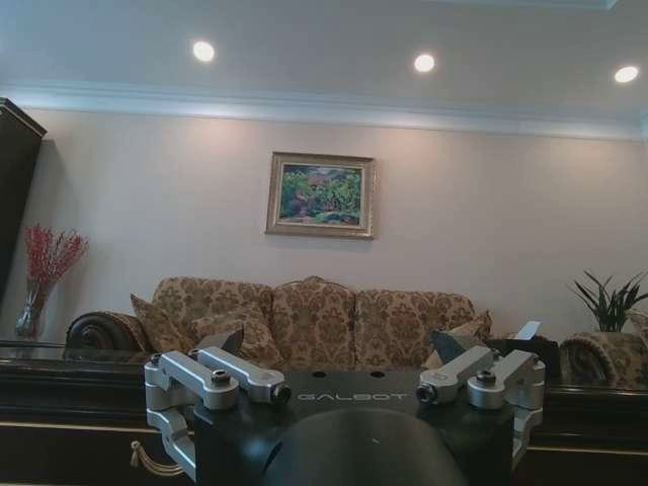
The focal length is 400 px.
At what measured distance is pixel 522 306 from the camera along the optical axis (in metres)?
2.694

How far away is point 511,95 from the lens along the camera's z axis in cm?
291.5

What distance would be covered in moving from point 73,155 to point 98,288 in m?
1.042

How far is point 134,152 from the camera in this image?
9.600 feet

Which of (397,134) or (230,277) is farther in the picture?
(397,134)

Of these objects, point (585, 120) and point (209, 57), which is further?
point (585, 120)

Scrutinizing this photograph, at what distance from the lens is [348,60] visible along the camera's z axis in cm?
265.8

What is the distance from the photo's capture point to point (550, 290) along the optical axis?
8.953ft

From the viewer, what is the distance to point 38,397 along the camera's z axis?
0.641m

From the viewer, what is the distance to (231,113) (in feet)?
9.911

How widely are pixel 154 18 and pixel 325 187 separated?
4.948ft

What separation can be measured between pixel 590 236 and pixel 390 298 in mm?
1644

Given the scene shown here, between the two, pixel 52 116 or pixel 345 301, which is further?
pixel 52 116

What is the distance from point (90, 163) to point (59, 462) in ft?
9.084

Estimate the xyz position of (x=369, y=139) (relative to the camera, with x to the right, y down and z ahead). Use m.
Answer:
(0.378, -0.812, 3.007)

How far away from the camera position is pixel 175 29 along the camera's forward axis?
2.462 meters

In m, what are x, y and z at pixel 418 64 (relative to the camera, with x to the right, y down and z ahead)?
(0.672, -1.229, 2.659)

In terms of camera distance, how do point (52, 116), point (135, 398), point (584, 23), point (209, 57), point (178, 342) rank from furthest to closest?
1. point (52, 116)
2. point (209, 57)
3. point (584, 23)
4. point (178, 342)
5. point (135, 398)

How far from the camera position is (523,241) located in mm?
2819

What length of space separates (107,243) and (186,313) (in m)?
0.909

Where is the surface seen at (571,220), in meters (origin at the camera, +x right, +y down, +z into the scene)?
(1.848, -0.188, 2.872)

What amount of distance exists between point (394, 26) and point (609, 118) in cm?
200.5

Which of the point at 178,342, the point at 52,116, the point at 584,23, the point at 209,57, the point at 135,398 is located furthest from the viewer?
the point at 52,116
